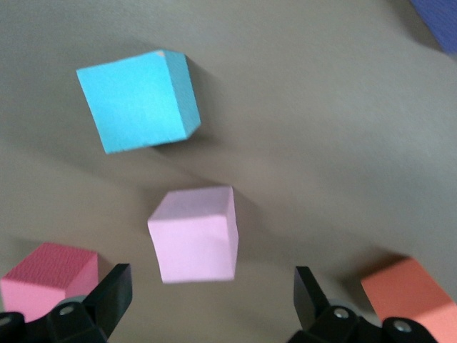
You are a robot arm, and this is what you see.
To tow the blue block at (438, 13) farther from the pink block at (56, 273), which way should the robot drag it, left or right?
right
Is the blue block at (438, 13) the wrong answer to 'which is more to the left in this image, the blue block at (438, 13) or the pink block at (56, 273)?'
yes
